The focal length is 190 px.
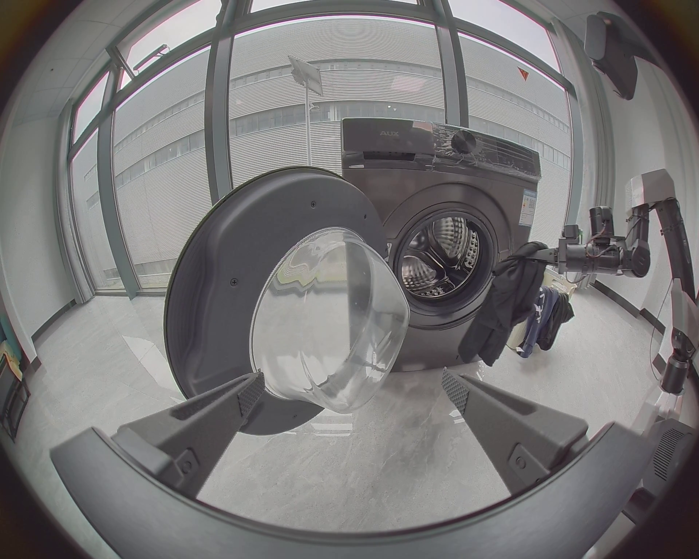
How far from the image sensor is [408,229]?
1.537 ft

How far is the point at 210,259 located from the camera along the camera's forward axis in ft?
0.470

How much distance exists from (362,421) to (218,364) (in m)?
0.567

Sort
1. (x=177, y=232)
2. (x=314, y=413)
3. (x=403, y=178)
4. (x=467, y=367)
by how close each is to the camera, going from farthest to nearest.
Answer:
(x=177, y=232) → (x=467, y=367) → (x=403, y=178) → (x=314, y=413)

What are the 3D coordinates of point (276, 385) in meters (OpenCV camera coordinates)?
(-0.096, 0.140, 0.218)

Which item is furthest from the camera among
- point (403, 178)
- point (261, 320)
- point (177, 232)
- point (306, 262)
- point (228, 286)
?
point (177, 232)

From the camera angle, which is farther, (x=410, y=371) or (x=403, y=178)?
(x=410, y=371)

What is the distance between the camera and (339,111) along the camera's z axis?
905 millimetres

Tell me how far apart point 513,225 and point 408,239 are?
33.8 centimetres

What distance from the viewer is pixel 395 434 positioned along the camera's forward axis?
486 mm

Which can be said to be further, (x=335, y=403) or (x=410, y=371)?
(x=410, y=371)

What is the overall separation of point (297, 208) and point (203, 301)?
0.138 meters

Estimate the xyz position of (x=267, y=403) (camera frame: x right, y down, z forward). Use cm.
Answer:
(-11.5, 17.5, 22.2)

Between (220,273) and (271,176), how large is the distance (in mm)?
117

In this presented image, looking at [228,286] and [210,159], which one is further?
[210,159]

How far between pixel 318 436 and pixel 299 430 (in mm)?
67

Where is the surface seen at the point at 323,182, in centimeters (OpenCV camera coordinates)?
(-3.3, -12.2, 22.4)

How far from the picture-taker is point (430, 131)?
351mm

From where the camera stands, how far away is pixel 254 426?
20.7 cm

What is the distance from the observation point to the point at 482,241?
1.608 ft

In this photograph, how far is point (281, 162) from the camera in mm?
1037

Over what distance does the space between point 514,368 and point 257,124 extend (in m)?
1.945

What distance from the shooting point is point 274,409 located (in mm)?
235
